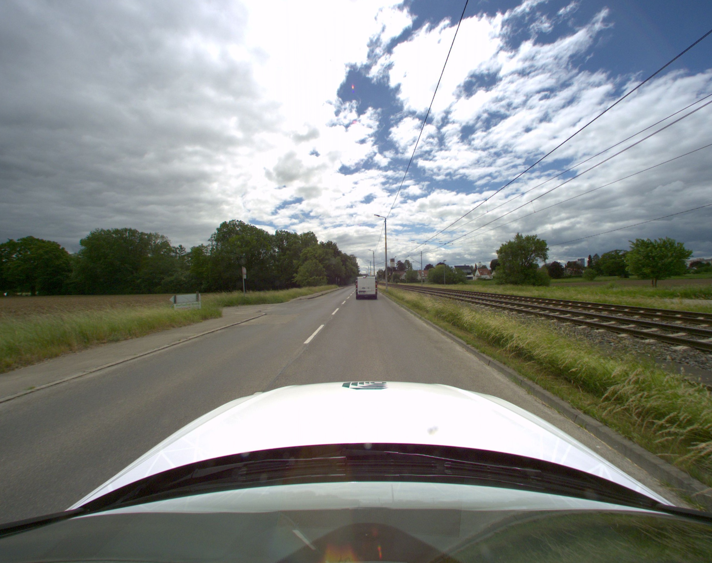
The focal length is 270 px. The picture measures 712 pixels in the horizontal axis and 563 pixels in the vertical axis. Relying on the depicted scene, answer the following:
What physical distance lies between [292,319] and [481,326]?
764cm

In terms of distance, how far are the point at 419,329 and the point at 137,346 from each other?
7855 mm

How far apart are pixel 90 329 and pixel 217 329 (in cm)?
317

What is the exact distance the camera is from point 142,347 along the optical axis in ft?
23.4

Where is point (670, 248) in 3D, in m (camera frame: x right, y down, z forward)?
(25.60, -2.64, 21.45)

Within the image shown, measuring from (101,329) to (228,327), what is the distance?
348 cm

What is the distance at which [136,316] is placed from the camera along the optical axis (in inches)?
370

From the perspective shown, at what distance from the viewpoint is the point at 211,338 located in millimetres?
8132

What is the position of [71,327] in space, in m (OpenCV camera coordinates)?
(-7.21, 1.15, 7.00)

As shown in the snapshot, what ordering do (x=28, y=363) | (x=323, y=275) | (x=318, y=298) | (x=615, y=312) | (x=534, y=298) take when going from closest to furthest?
(x=28, y=363) → (x=615, y=312) → (x=534, y=298) → (x=318, y=298) → (x=323, y=275)

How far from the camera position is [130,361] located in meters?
5.88

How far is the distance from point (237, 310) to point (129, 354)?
11.3 meters

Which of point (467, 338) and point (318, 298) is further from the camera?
point (318, 298)

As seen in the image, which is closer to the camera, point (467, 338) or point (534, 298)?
point (467, 338)

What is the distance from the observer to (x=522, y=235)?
141 ft

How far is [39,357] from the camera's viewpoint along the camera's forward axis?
5.96 m

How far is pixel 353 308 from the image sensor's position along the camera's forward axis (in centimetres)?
1510

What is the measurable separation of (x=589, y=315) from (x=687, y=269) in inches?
802

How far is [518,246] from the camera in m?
44.6

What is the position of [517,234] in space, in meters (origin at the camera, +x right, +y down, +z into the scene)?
(26.30, -7.47, 43.25)

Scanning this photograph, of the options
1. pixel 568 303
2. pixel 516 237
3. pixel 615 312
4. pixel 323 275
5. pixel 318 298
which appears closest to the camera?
pixel 615 312

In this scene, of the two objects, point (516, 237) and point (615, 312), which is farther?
point (516, 237)

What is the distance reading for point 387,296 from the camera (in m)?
26.1
